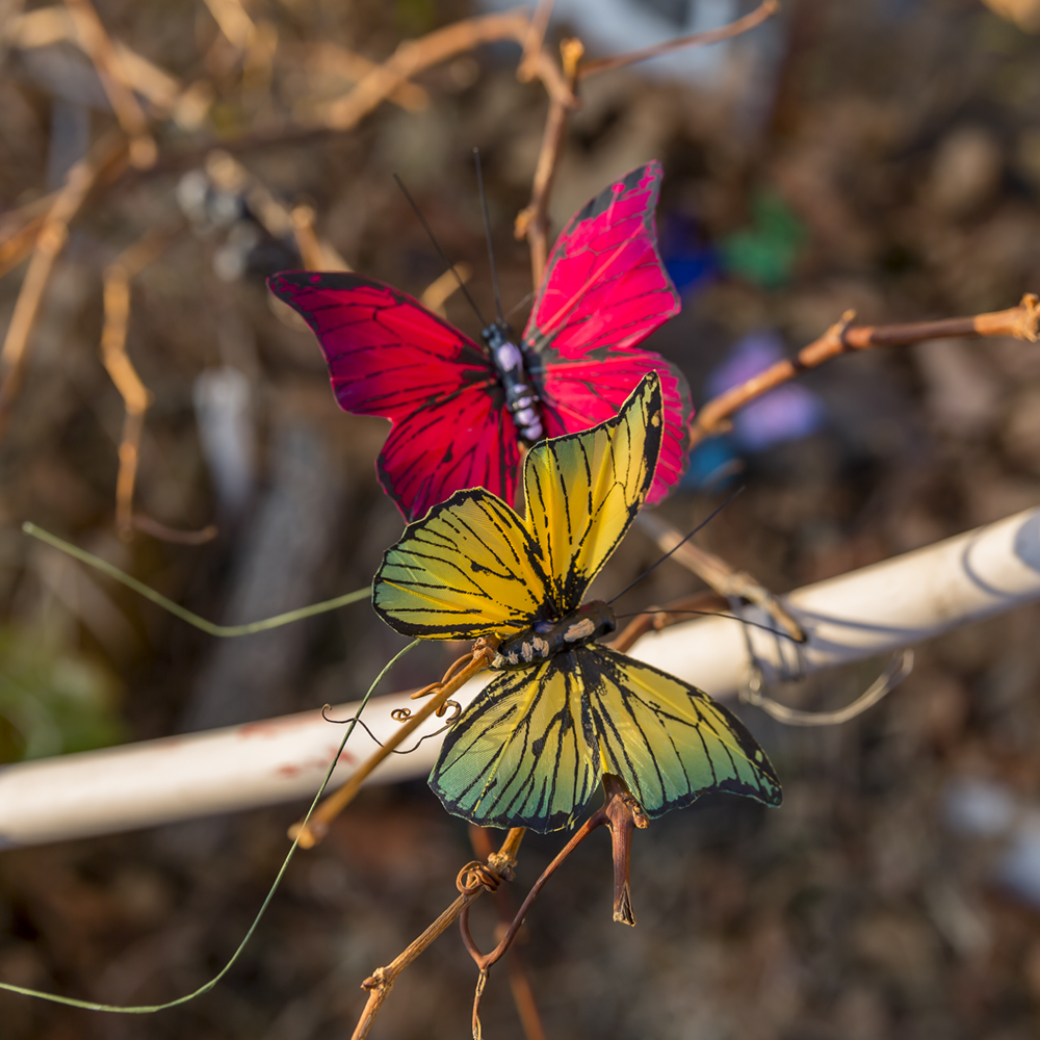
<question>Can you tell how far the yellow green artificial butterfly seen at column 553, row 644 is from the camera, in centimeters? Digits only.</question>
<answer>16.0</answer>
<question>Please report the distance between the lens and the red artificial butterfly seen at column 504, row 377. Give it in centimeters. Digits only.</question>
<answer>18.4</answer>
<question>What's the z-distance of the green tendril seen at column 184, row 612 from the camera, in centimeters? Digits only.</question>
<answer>20.6</answer>
